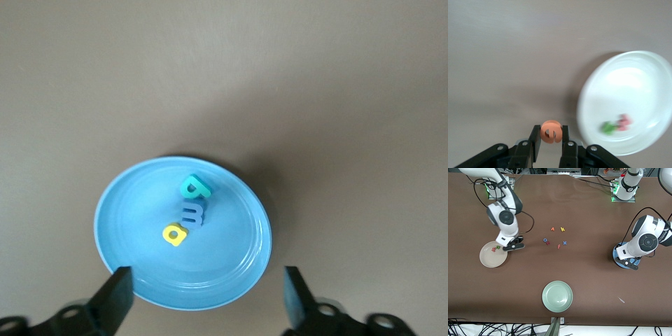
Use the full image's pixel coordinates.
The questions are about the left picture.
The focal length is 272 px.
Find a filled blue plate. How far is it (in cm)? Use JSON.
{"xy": [126, 209], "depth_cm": 30.6}
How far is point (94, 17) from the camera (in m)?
0.26
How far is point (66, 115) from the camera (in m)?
0.29
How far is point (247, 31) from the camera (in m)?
0.26
